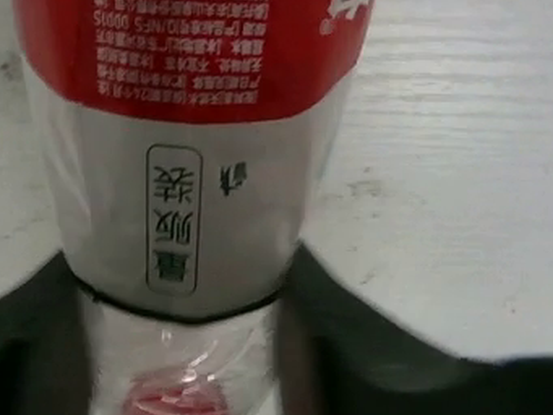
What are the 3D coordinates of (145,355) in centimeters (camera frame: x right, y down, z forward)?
(-2.5, 2.8, 12.2)

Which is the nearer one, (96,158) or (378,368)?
(378,368)

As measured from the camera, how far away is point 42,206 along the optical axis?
177mm

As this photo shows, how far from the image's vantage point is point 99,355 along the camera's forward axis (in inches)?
4.70

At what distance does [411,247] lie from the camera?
0.622 ft

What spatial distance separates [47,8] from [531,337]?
185 millimetres

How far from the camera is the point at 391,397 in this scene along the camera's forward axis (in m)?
0.05

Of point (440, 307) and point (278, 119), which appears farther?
point (440, 307)

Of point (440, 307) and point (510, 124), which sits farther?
point (440, 307)

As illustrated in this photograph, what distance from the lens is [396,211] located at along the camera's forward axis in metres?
0.18

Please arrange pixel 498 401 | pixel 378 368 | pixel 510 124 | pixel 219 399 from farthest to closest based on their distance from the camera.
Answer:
pixel 510 124, pixel 219 399, pixel 378 368, pixel 498 401

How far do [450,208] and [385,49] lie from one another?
0.172 ft

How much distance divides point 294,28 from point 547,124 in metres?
0.10

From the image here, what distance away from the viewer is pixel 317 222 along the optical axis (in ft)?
0.60

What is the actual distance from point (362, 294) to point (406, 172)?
1.80 inches

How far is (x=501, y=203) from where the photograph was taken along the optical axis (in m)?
0.18

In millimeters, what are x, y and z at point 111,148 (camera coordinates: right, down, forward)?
(-25, -9, 95)

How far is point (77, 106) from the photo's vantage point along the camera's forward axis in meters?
0.09

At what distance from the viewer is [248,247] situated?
109 millimetres

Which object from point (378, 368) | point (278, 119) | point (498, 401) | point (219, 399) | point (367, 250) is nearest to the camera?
point (498, 401)

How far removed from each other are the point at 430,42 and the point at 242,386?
3.44 inches

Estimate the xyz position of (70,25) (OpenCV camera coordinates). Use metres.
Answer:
(-0.028, -0.025, 0.085)

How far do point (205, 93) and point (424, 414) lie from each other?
5.6 centimetres
